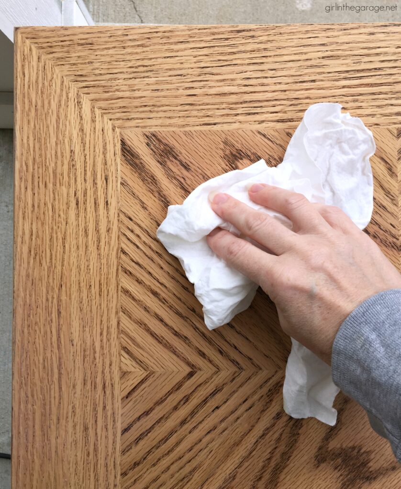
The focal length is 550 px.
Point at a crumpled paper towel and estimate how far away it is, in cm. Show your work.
Position in the image: (301, 171)
Opposite edges: (284, 409), (314, 105)
Apparent size = √((314 - 284)² + (409 - 105)²) = 305 px
True size ≈ 25.5 cm
Distance = focal length × true size / apparent size = 550 × 25.5 / 305 = 46.0 cm
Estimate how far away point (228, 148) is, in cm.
47.0
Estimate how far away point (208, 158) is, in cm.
47.0
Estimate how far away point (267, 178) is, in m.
0.458
